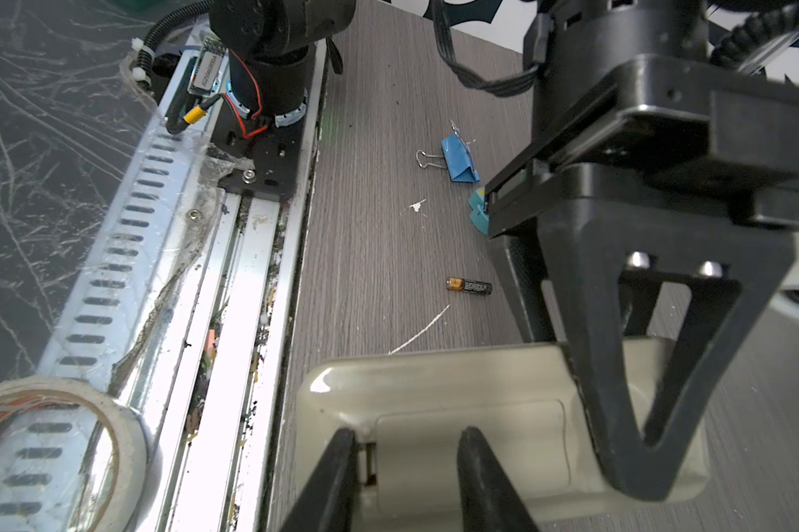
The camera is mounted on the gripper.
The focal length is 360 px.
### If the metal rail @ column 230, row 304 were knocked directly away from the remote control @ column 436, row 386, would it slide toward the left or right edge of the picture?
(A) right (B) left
(B) left

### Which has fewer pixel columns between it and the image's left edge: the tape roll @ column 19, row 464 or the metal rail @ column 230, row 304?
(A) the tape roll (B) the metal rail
(A) the tape roll

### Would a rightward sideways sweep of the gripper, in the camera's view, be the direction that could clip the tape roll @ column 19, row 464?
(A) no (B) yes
(A) no

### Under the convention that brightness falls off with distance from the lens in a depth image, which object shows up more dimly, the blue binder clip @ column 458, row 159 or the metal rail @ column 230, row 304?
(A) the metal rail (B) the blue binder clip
(B) the blue binder clip

